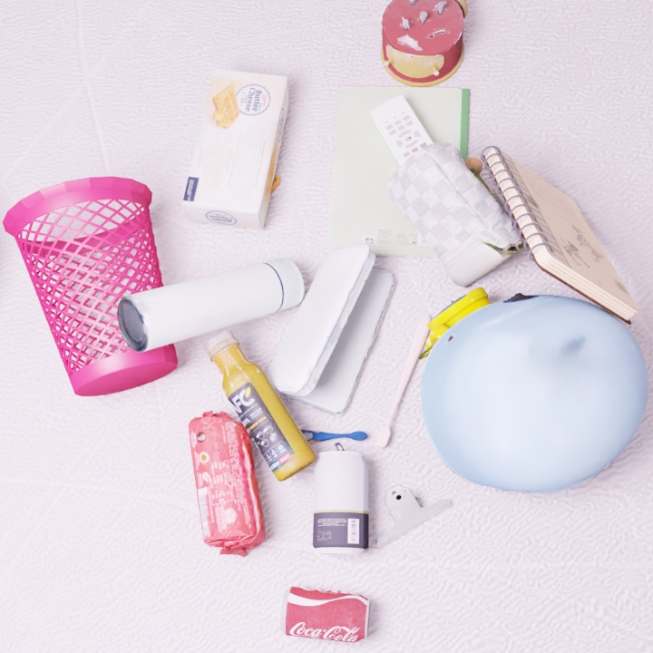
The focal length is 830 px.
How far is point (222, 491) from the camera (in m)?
0.937
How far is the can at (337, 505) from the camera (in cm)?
96.8
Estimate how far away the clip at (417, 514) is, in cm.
97.7
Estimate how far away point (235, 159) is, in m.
1.080
